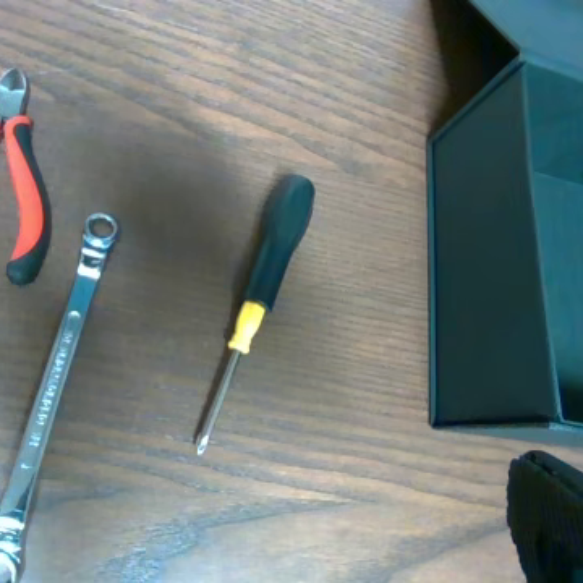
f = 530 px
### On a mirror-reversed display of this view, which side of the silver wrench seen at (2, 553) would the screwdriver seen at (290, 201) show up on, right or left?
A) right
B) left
B

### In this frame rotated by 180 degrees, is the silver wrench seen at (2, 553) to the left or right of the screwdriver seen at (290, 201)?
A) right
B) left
A

